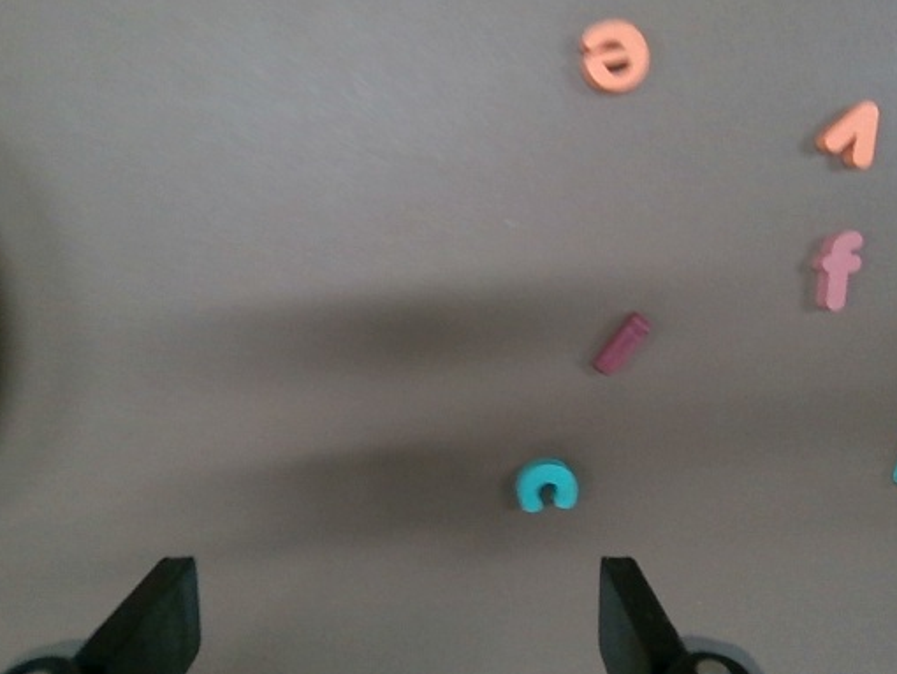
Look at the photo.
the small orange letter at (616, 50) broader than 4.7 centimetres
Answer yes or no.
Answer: No
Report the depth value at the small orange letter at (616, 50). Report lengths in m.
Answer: About 0.261 metres
